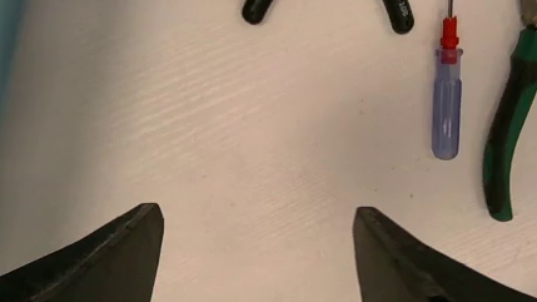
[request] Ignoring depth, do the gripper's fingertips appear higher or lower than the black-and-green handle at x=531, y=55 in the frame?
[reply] lower
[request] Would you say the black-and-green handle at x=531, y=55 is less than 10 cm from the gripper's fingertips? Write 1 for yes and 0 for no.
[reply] 0
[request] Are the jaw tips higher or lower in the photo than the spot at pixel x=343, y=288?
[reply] higher
